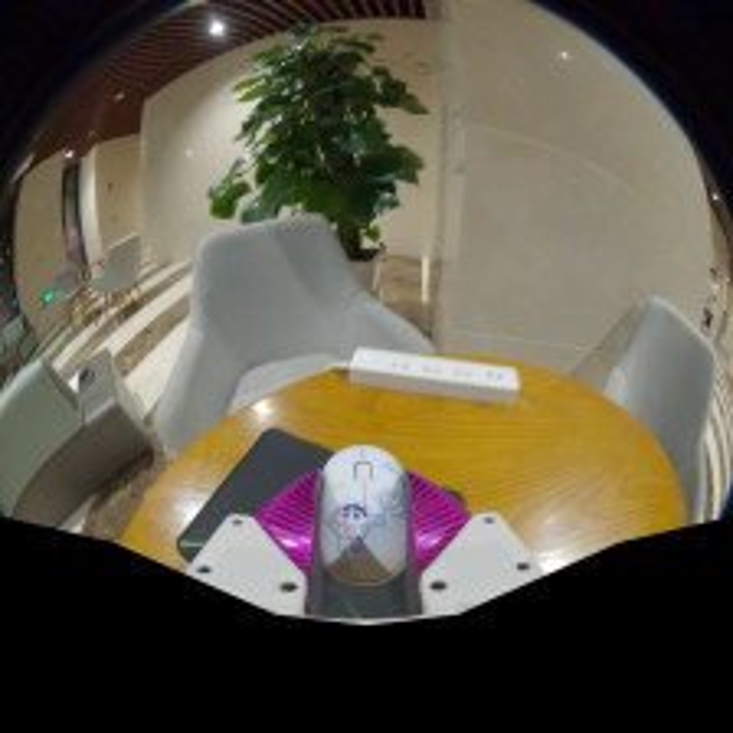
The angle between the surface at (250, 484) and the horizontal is 1 degree.
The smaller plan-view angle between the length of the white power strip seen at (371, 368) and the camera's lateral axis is 13 degrees.
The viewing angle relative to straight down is 51 degrees.
